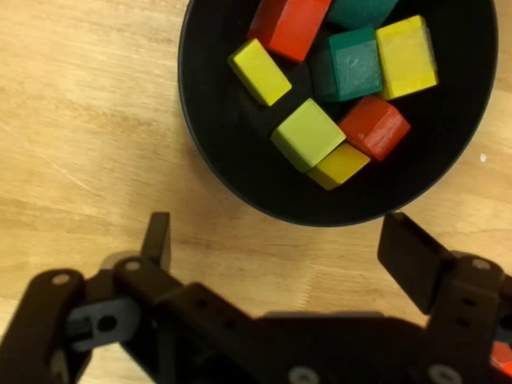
Seen from the camera, the pale yellow-green block near [308, 135] lies at a depth of 10 inches.
Seen from the camera, the thin yellow block near [260, 72] lies at a depth of 9 inches.
The distance between the lens and the large red block near [293, 26] is 9 inches.
The physical width of the thin yellow block near [260, 72] comes out to 1 inch.
From the lens, the smaller red block near [374, 127] is about 9 inches away.
